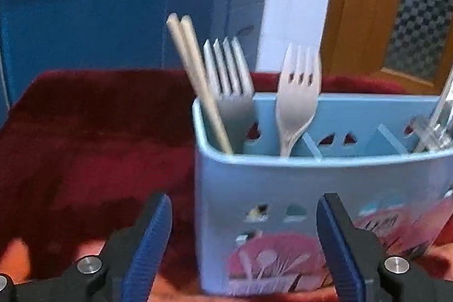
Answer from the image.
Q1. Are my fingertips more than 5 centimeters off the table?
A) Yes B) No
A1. A

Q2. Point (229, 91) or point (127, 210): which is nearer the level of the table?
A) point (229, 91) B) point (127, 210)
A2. B

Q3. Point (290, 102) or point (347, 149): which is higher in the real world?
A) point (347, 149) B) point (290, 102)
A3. B

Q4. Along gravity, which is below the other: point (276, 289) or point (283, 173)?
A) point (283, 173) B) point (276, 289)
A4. B

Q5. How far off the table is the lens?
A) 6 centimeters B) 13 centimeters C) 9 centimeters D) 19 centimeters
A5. D

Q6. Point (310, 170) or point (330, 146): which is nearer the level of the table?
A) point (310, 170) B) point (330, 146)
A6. B

